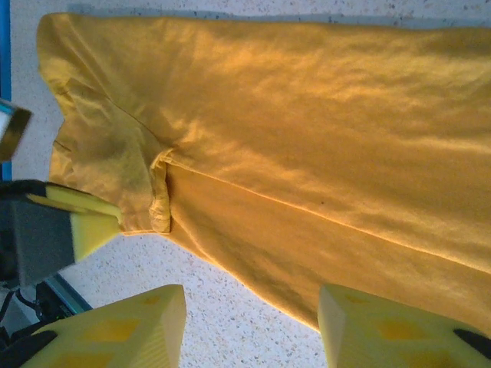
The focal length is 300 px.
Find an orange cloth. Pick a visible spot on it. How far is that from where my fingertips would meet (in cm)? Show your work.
Where the fingertips would meet: pixel (251, 298), depth ≈ 9.3 cm
Orange cloth: pixel (308, 156), depth ≈ 20.4 cm
Ahead = object depth - fingertip depth = 20.4 - 9.3 = 11.1 cm
Right of the fingertips ≈ 4.0 cm
Down from the fingertips ≈ -5.5 cm
Straight-line distance = sqrt(ahead^2 + right^2 + down^2) = sqrt(11.1^2 + 4.0^2 + (-5.5)^2) = 13.0 cm
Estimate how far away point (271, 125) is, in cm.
21.9
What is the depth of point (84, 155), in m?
0.364
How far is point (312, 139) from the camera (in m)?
0.202
